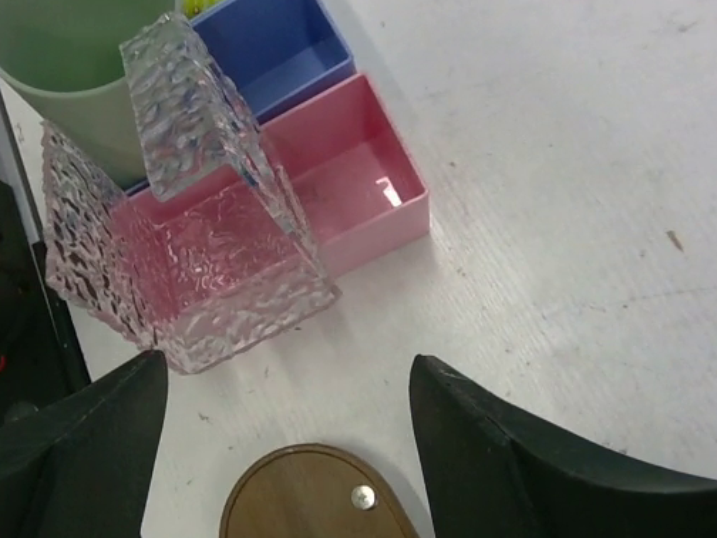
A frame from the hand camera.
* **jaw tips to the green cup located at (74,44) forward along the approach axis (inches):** 7.3
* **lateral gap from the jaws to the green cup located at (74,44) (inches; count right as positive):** -4.1
